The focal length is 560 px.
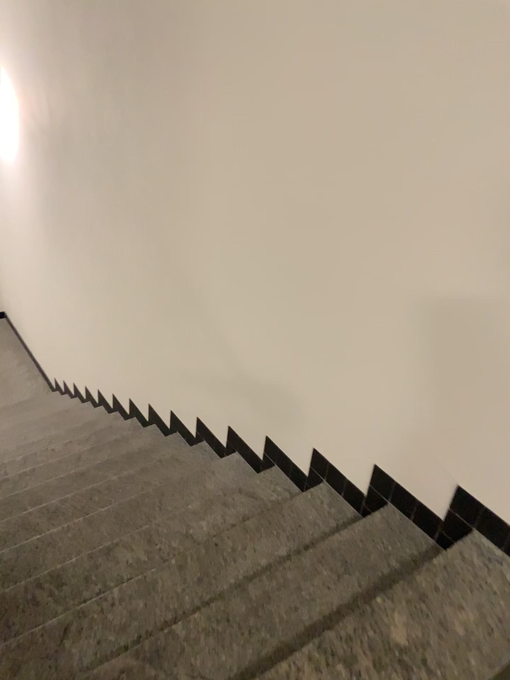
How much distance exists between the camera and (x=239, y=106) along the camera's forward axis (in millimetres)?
2219

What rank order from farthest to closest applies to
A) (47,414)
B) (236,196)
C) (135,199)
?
1. (47,414)
2. (135,199)
3. (236,196)

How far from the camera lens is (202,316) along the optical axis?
285 cm

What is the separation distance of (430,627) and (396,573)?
0.19 metres

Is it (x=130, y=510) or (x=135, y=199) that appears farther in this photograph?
(x=135, y=199)

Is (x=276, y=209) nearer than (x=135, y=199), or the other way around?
(x=276, y=209)

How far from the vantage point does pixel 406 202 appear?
1.67 meters

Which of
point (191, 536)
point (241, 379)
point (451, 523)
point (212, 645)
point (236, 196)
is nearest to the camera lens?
point (212, 645)

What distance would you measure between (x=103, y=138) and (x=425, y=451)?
8.47ft

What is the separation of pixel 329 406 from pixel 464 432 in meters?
0.61

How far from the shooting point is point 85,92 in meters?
3.39

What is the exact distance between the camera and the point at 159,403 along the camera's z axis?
3.55 m

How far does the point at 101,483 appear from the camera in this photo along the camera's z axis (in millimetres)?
2809

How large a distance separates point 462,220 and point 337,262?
52 cm

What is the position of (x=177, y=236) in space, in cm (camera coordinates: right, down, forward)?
(-39, -49, 286)

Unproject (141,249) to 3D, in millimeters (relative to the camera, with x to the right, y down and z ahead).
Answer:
(-655, -480, 3260)

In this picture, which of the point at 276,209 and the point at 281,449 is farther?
the point at 281,449

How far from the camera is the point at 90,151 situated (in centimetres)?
353

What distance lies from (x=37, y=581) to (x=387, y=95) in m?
2.00

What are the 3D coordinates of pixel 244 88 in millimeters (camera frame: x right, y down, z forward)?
(-37, -941, 2164)

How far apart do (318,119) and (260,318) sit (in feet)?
2.89

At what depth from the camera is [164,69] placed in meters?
2.59

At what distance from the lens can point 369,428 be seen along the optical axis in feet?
6.64
